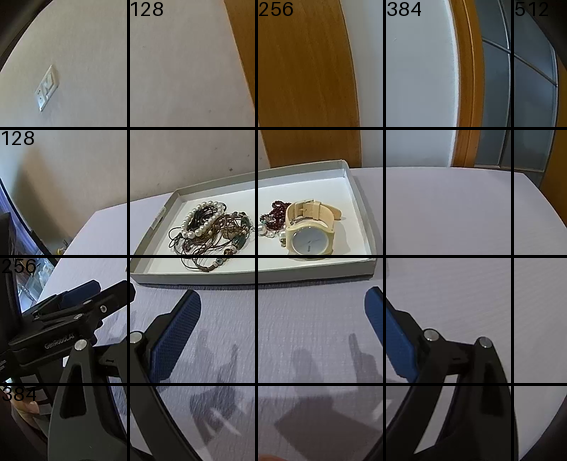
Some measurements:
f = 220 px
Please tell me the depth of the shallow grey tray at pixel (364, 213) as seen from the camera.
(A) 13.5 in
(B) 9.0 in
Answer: B
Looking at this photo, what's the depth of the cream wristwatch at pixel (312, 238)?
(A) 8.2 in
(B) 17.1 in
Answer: A
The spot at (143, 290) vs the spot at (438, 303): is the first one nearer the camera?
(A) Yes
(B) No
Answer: B
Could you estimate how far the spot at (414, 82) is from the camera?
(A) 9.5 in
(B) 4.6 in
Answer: A
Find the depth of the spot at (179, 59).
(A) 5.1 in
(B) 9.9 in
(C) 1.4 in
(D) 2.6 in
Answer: B
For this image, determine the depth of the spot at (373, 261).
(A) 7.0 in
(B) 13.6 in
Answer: A
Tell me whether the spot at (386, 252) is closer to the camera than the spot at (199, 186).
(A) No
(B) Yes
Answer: B
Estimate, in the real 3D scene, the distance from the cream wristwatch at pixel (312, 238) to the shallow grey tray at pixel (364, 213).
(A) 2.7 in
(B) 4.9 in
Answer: A
